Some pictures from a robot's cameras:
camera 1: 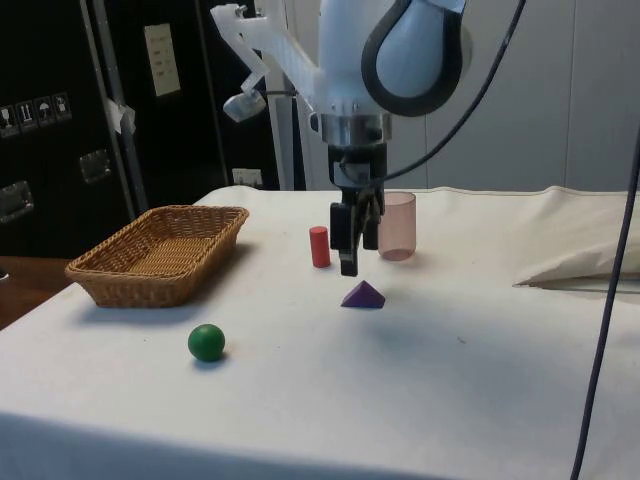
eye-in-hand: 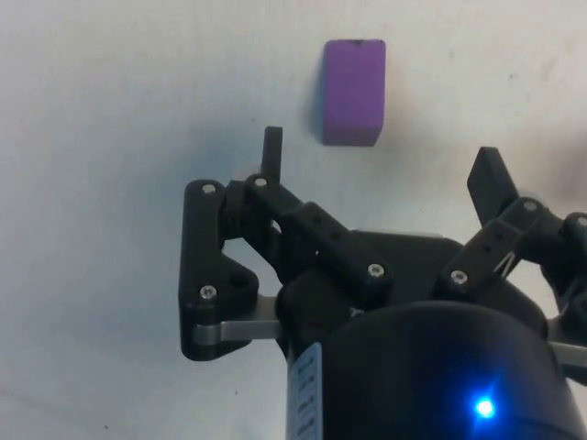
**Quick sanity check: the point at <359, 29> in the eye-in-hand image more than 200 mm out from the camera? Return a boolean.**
true

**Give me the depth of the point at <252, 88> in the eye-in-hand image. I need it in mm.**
287 mm

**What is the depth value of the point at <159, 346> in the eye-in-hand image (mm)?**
413 mm

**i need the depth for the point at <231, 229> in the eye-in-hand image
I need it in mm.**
181 mm

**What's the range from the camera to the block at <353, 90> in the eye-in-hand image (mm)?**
266 mm

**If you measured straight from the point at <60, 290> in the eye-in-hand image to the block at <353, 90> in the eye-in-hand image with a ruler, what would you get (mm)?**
242 mm

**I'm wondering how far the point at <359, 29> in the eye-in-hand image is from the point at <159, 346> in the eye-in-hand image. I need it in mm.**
267 mm

